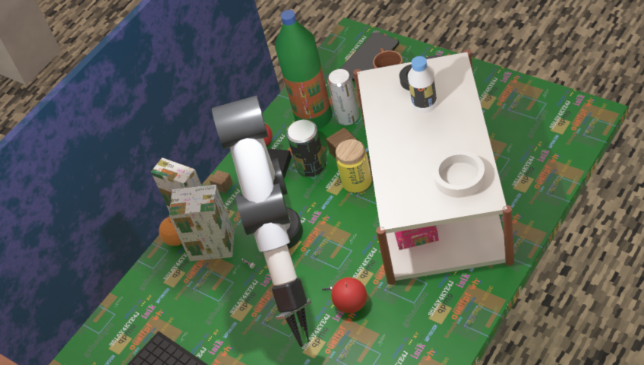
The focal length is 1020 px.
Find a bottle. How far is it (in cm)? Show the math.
Position in the image: (422, 86)
Endpoints: (409, 86), (434, 82)
Size in pixels = √((434 - 409)² + (86 - 82)²) = 25 px
True size ≈ 5.1 cm
Depth = focal length · true size / size in pixels = 1020 · 5.1 / 25 = 208.1 cm
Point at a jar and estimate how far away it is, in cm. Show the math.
Position in the image: (353, 166)
Endpoints: (347, 139), (359, 191)
Size in pixels = √((359 - 347)² + (191 - 139)²) = 53 px
True size ≈ 11.8 cm
Depth = focal length · true size / size in pixels = 1020 · 11.8 / 53 = 227.1 cm
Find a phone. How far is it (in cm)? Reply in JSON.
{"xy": [369, 52], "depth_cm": 245.8}
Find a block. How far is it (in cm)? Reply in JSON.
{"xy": [222, 181], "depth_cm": 224.2}
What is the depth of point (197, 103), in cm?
269.6
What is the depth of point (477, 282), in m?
2.006
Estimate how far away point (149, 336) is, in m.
2.055
